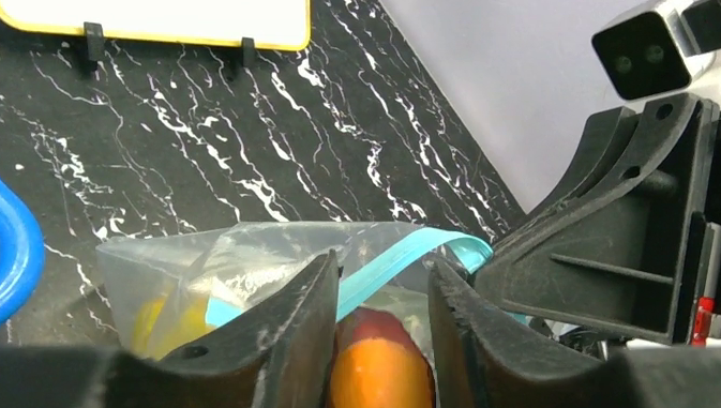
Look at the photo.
Question: Quick one: depth of pixel [11, 49]? [mm] Format: JSON
Answer: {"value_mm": 388}

Question: Measured from the camera, is pixel [706, 312] farther than pixel [542, 152]? Format: JSON
Answer: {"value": false}

Question: Is the distance from the camera to pixel [254, 94] smaller than the distance from the camera to pixel [711, 246]? Format: JSON
Answer: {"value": false}

Question: Length of the straight line joining pixel [452, 85] and pixel [254, 94]? [mm] Format: JSON
Answer: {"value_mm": 376}

Question: Based on this photo, what's the distance between pixel [218, 185] and pixel [11, 49]? [mm] Format: JSON
Answer: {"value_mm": 192}

Question: Depth estimate for pixel [452, 85], please. [mm] Format: JSON
Answer: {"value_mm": 766}

